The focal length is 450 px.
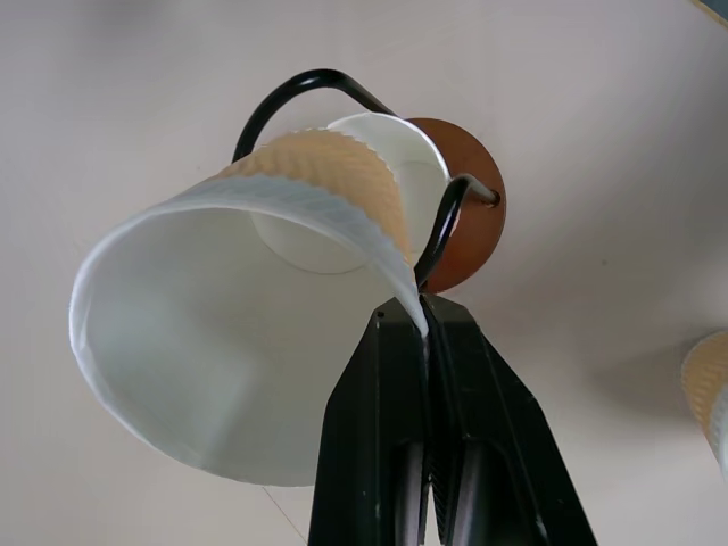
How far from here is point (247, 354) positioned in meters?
0.126

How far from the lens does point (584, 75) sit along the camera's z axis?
24.0 centimetres

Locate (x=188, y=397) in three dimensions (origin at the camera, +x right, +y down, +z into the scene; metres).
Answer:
(-0.042, 0.029, 0.105)

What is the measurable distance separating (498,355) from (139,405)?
7.5cm

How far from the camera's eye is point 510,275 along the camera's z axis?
26.5cm

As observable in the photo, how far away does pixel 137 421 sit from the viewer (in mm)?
93

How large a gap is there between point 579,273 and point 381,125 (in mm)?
143

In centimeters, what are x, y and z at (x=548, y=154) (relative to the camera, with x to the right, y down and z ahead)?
(10.3, -6.8, 25.0)

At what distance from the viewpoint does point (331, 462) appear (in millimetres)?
60

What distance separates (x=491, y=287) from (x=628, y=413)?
10.4 centimetres

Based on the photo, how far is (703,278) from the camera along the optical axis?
0.764 feet

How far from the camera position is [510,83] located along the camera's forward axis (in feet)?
0.828

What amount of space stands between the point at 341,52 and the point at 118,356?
24.8 centimetres

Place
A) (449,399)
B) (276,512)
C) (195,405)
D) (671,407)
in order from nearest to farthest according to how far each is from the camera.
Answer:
(449,399) < (195,405) < (671,407) < (276,512)

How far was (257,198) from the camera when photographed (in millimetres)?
74

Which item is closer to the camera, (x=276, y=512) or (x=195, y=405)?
(x=195, y=405)

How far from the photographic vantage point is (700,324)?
23.6 centimetres

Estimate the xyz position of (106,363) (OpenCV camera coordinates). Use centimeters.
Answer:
(-5.2, 1.8, 8.9)

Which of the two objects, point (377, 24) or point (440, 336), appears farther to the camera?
point (377, 24)

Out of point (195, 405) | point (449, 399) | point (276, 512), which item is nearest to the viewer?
point (449, 399)

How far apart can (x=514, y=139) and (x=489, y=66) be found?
4.4 centimetres

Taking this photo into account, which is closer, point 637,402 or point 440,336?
point 440,336

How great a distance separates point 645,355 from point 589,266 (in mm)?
58
